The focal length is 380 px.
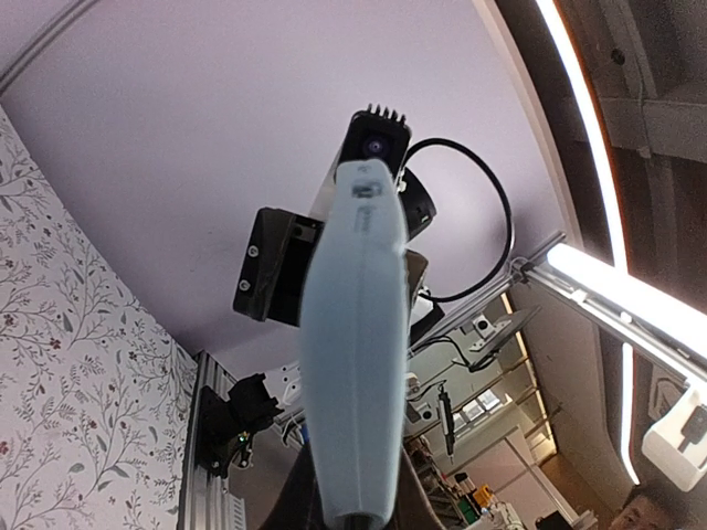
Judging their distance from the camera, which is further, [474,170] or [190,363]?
[474,170]

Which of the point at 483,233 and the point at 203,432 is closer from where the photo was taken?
the point at 203,432

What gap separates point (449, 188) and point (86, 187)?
753mm

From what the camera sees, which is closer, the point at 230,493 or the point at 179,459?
the point at 179,459

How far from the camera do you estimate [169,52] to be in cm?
56.5

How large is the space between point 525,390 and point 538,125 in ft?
14.739

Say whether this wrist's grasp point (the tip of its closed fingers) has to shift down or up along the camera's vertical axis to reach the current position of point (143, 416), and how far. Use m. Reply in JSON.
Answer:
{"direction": "down", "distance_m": 0.179}

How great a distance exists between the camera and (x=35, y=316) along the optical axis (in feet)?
1.206

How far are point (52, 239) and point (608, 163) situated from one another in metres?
2.491

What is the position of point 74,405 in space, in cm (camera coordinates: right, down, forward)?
(-33.6, 17.8, 35.1)

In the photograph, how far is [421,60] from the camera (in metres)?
0.681

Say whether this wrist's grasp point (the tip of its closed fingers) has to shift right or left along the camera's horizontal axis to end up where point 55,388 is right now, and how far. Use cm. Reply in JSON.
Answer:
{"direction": "left", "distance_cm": 35.3}

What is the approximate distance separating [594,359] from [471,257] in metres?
3.628

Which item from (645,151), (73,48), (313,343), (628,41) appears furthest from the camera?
(645,151)

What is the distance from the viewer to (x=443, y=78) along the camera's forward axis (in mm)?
706

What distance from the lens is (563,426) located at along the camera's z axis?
4.956 metres

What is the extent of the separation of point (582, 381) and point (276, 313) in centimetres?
486.7

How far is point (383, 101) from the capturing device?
27.34 inches

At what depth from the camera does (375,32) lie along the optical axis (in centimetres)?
64.2

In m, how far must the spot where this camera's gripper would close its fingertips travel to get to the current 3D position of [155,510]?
0.445

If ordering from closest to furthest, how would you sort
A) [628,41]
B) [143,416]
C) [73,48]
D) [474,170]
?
[143,416] < [73,48] < [474,170] < [628,41]

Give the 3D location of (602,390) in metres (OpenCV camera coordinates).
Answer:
(2.928, 1.514, 3.515)

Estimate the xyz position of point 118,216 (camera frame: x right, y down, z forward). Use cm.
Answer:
(-45.1, -8.3, 63.9)

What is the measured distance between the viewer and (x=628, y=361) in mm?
2599

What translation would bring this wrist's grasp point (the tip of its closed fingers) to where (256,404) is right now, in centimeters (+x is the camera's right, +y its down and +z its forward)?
(-15.2, 18.5, 47.8)

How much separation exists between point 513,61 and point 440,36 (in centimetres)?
207.6

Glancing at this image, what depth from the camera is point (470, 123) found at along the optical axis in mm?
752
